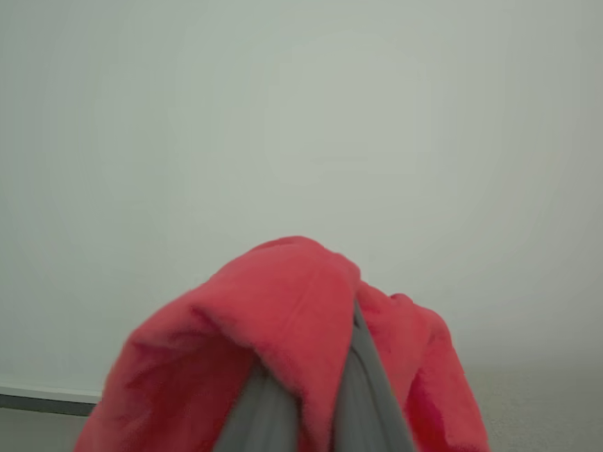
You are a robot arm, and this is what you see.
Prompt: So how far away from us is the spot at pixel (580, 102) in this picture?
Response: 57.4 centimetres

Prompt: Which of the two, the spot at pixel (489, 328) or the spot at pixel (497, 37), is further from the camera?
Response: the spot at pixel (489, 328)

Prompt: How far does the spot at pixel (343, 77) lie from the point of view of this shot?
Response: 61.0 centimetres

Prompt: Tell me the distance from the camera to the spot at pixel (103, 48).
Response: 63.7 centimetres

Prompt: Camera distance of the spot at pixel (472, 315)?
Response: 67.1 centimetres

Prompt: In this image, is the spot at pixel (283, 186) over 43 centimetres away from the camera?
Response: yes

